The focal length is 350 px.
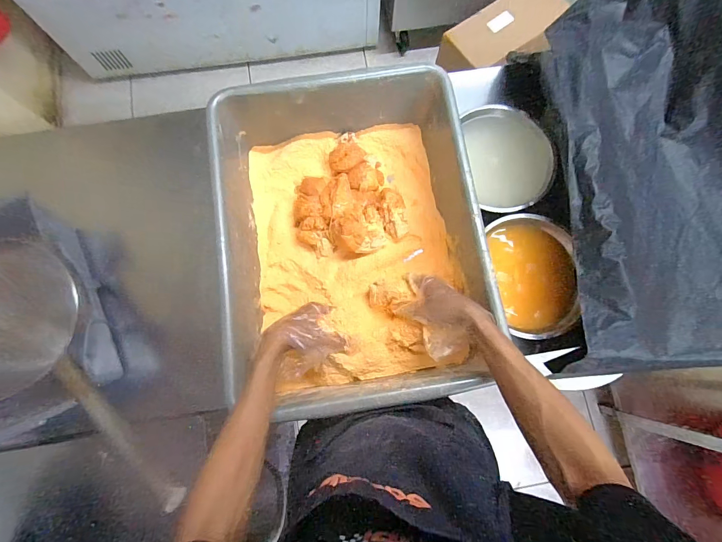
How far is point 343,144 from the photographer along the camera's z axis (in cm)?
75.1

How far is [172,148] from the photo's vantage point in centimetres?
112.6

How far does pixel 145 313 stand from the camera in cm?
77.0

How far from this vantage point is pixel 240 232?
636mm

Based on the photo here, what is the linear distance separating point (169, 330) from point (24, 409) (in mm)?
270

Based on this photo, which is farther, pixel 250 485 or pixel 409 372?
pixel 409 372

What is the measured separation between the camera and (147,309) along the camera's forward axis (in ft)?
2.547

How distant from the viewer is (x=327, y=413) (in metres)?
0.511

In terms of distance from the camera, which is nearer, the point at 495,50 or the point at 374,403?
the point at 374,403

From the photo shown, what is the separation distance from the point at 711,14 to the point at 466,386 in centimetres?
78.1

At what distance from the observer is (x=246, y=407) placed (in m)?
0.438

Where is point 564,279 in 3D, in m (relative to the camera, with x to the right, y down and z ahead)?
(0.378, 0.015, 0.652)

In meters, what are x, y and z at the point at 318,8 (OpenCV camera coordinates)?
(-0.203, -1.254, 1.676)

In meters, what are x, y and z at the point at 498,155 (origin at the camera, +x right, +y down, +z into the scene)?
(0.282, -0.237, 0.720)

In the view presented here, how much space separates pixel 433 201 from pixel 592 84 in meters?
0.351

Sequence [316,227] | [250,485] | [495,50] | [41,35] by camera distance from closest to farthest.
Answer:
[250,485] < [316,227] < [495,50] < [41,35]

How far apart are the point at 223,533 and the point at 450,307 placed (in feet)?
1.270

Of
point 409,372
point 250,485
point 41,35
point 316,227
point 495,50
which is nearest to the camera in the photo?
point 250,485

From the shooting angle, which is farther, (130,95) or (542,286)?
(130,95)

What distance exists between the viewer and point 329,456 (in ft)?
1.450

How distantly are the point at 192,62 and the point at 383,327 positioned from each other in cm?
184.6

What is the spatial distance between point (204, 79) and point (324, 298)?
5.873ft

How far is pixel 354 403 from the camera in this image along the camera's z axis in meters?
0.519
